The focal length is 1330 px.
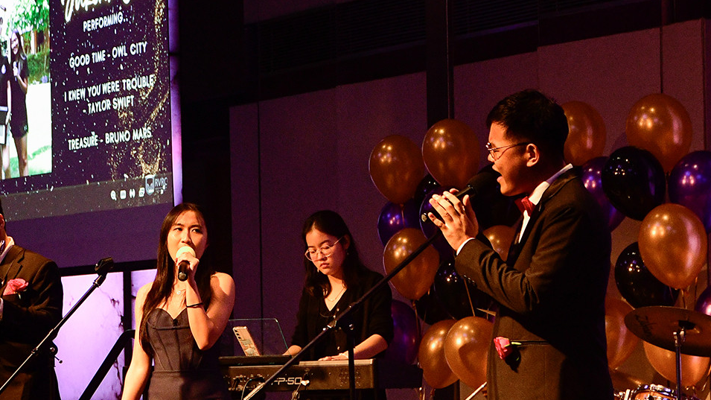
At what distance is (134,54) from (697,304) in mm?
4163

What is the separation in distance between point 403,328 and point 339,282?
573 millimetres

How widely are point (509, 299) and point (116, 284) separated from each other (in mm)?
6187

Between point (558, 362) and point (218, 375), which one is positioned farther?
point (218, 375)

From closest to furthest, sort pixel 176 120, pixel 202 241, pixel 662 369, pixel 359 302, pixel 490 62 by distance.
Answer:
1. pixel 359 302
2. pixel 202 241
3. pixel 662 369
4. pixel 490 62
5. pixel 176 120

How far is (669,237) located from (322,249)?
1.39 metres

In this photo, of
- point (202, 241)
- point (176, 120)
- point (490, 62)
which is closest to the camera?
point (202, 241)

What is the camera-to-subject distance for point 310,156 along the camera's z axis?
776 cm

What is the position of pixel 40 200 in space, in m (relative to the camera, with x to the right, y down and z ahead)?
(-2.08, 0.00, 8.70)

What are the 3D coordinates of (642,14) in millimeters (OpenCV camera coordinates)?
(1332, -858, 6370)

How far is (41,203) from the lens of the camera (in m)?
8.69

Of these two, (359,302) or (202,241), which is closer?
(359,302)

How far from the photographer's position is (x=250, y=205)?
8027mm

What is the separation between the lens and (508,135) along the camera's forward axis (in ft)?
11.0

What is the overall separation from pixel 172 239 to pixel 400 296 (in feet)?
9.20

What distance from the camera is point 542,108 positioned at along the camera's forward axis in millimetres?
3372

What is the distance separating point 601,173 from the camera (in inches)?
217

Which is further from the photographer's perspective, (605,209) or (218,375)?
(605,209)

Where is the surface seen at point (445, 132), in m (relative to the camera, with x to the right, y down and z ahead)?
(0.40, -0.29, 5.95)

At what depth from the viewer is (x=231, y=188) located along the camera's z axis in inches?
322

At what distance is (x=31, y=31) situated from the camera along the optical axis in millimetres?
8754

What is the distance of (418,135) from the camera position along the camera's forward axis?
23.8ft

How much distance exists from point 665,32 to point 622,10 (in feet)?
0.95
